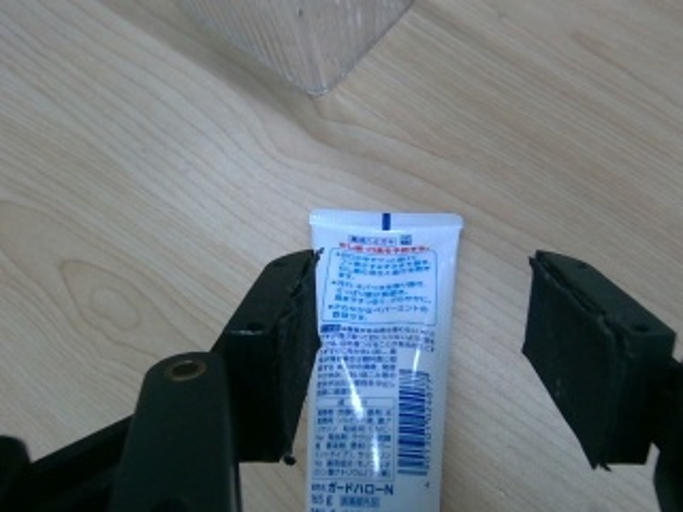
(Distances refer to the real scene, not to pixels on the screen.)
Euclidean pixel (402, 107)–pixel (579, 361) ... 16.0 centimetres
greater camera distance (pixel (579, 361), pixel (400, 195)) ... pixel (400, 195)
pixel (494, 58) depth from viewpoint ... 21.2 centimetres
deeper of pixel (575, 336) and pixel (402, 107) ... pixel (402, 107)
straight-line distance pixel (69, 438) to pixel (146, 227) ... 8.6 centimetres
